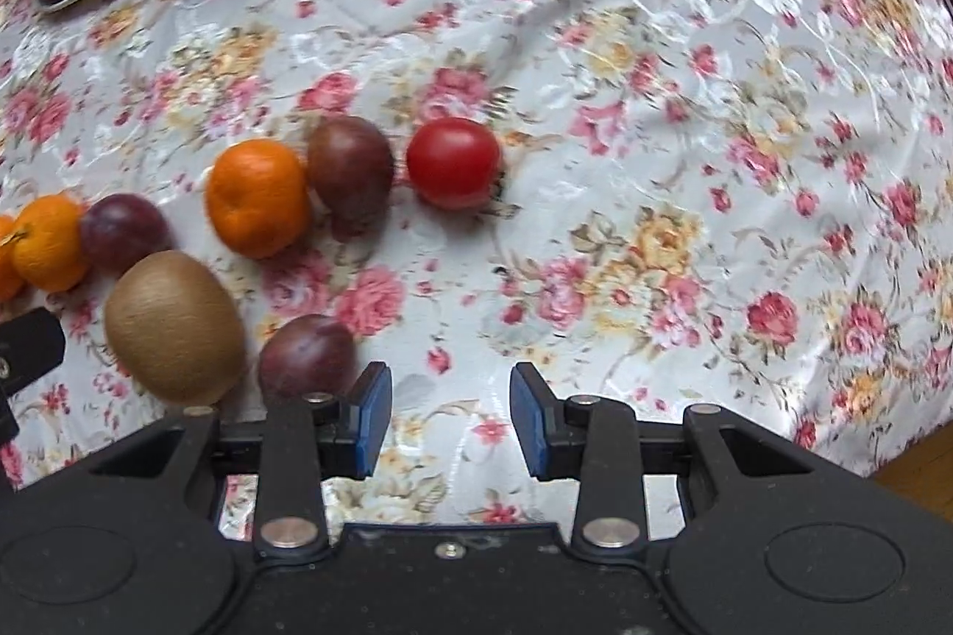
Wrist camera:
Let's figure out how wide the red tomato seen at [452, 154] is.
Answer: 3.2cm
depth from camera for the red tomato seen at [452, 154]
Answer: 18.6cm
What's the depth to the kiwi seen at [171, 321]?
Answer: 16.2cm
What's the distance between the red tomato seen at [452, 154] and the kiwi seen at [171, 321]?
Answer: 11.0cm
